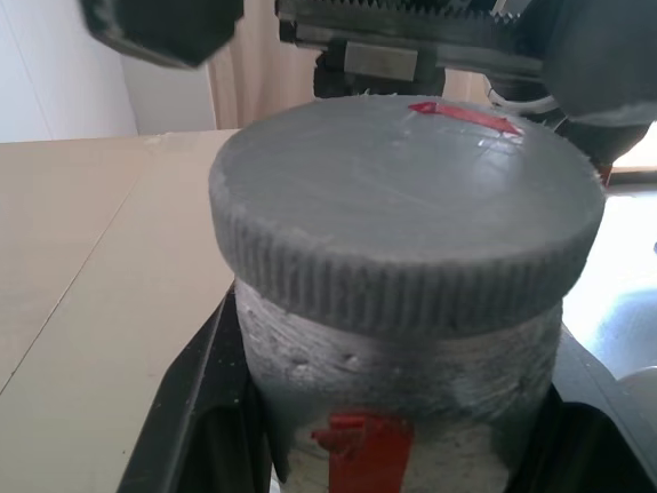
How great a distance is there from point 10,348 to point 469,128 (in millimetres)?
367

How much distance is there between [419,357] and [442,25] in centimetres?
8.2

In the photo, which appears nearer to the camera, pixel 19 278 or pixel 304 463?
pixel 304 463

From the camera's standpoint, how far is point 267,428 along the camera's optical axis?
6.6 centimetres

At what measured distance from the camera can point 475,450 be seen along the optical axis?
60mm

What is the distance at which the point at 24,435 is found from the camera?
10.17 inches

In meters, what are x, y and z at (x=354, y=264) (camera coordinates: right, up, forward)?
(0.003, -0.002, 0.051)

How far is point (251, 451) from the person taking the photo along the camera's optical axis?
6.3 centimetres

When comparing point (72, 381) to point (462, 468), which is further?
point (72, 381)

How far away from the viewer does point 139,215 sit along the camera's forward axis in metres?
0.477

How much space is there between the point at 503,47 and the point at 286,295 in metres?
0.083

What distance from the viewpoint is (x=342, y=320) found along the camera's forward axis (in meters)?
0.052

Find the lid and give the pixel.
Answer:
[400,220]

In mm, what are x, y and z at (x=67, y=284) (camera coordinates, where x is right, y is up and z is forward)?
(-222, -32, 379)

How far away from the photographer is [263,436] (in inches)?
2.62

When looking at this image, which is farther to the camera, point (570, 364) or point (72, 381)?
point (72, 381)

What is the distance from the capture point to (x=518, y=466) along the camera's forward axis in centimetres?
6.6

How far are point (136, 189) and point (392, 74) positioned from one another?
49.1 centimetres
